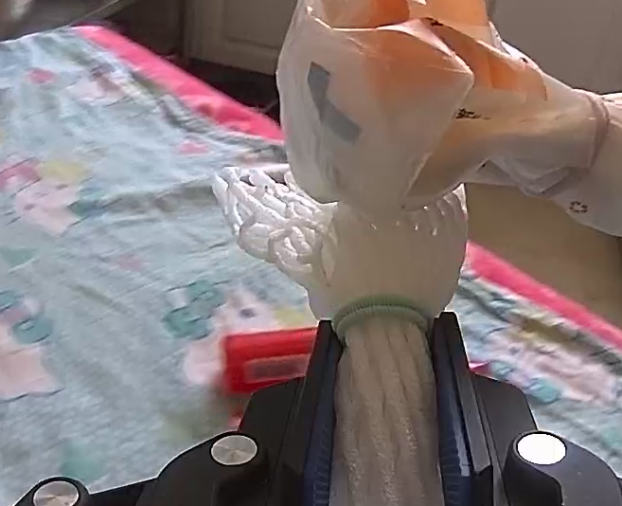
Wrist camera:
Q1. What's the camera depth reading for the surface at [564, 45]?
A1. Approx. 138.7 cm

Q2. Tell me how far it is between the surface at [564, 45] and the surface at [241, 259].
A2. Approx. 134.5 cm

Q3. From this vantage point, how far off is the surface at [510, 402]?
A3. Approx. 9.1 cm

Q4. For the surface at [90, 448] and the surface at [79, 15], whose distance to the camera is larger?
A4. The surface at [79, 15]

